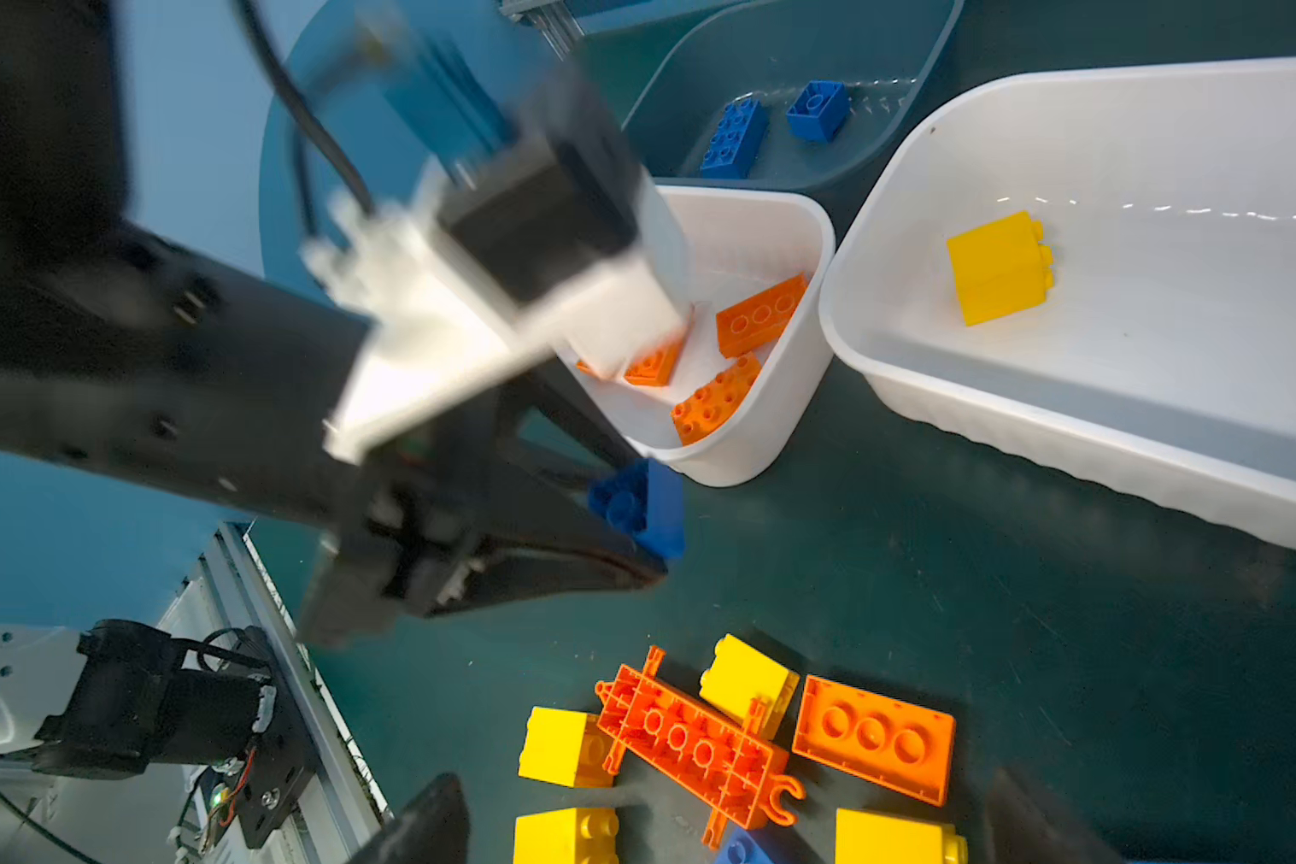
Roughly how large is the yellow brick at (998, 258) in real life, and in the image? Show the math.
True size ≈ 4.4 cm
Endpoints: (988, 224), (1016, 312)
Size in pixels = sqrt((1016 - 988)^2 + (312 - 224)^2) = 92 px
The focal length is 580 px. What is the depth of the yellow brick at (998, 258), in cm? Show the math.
Distance from the camera = focal length * true size / size in pixels = 580 * 4.4 / 92 = 27.7 cm
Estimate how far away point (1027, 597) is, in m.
0.247
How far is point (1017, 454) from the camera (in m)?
0.263
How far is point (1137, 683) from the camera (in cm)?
21.8
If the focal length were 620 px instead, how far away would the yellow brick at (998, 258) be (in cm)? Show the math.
Distance from the camera = focal length * true size / size in pixels = 620 * 4.4 / 92 = 29.7 cm
